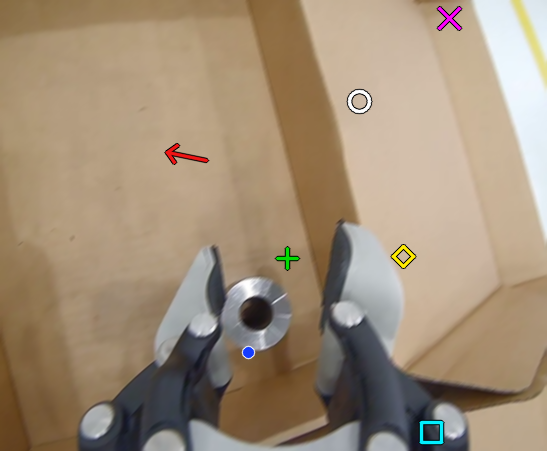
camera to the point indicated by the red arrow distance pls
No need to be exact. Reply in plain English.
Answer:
The point indicated by the red arrow sits 8 inches from the camera.
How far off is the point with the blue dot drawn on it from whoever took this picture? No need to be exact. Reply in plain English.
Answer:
The point with the blue dot drawn on it is at a depth of 8 inches.
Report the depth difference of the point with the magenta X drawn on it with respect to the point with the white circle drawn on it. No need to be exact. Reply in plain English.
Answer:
With the point with the white circle drawn on it set to zero depth, the point with the magenta X drawn on it sits at 5 inches.
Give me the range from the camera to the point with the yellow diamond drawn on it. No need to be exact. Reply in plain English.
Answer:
The estimated depth of the point with the yellow diamond drawn on it from the camera is 7 inches.
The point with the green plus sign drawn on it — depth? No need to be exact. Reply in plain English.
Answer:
The photo places the point with the green plus sign drawn on it at a depth of 8 inches.
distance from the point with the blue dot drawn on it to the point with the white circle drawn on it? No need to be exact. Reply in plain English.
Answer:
The point with the blue dot drawn on it and the point with the white circle drawn on it sit about 7 inches from each other.
